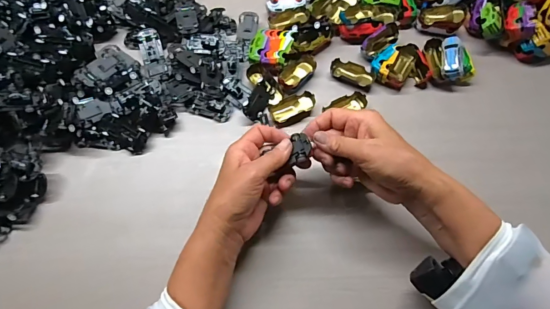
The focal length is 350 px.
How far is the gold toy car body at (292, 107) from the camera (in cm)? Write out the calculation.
Edge pixels: (270, 118), (315, 99)
Actual size ≈ 6.7 cm
Size in pixels = sqrt((315 - 270)^2 + (118 - 99)^2) = 49 px
Distance = focal length * actual size / size in pixels = 350 * 6.7 / 49 = 47.9 cm
